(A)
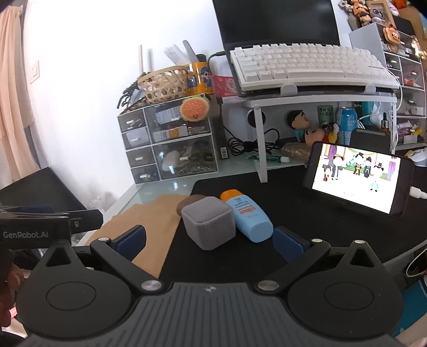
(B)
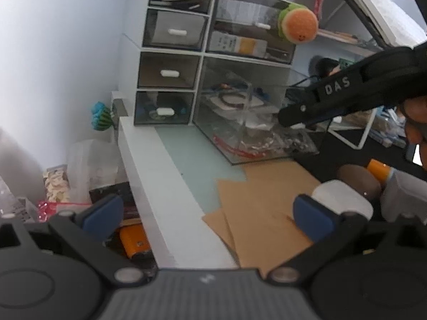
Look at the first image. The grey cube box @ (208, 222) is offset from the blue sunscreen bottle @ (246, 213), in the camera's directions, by 4.6 centimeters left, 0.5 centimeters down and 2.9 centimeters back.
